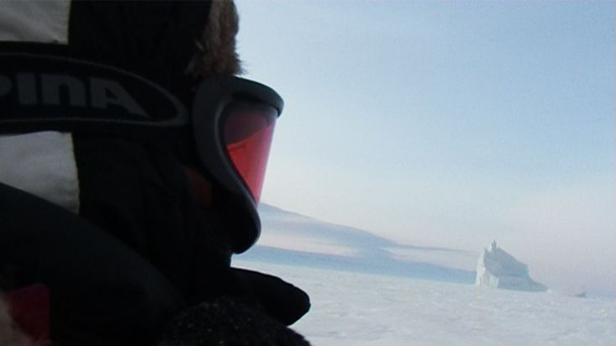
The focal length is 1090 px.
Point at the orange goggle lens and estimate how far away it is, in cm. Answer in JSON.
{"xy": [250, 144], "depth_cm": 67.9}
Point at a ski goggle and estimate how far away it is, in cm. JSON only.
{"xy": [236, 147], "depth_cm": 66.0}
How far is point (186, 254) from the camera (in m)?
0.591
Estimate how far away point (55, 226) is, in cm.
55.1
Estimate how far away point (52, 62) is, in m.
0.592
